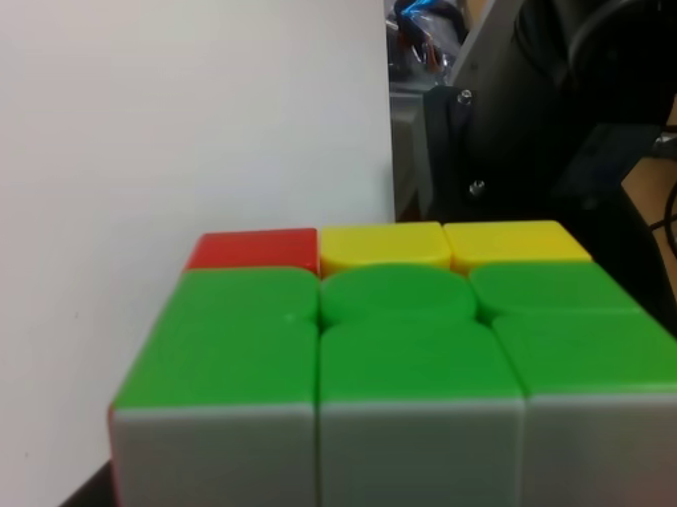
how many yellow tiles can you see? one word Two
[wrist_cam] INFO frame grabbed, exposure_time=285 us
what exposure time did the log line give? The log gives an exposure time of 285 us.
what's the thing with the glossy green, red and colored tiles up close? It looks like a Rubik's-style puzzle cube.
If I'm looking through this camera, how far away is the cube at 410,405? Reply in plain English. The depth is 7.1 centimeters.
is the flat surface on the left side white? Yes, the surface on the left is white.
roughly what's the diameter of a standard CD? About 12 cm
